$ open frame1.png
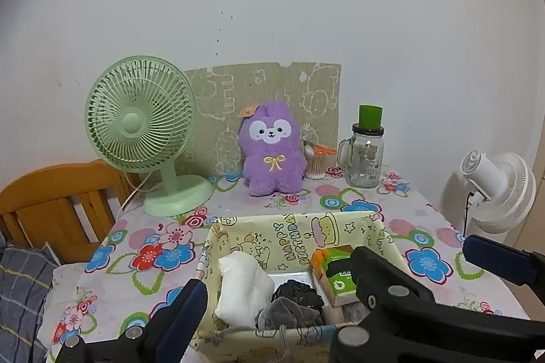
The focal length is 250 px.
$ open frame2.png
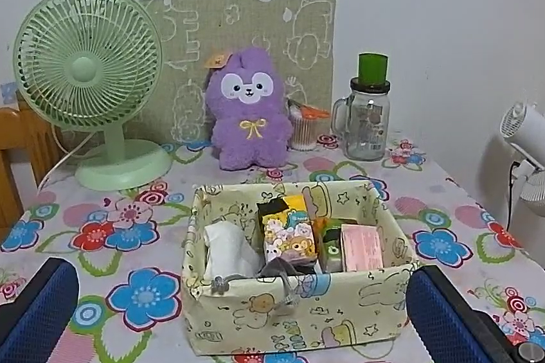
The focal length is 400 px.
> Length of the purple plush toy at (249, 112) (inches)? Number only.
8.6
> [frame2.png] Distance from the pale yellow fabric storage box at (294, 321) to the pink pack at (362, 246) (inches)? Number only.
4.1
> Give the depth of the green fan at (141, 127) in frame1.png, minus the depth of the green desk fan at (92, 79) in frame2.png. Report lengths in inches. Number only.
-6.9
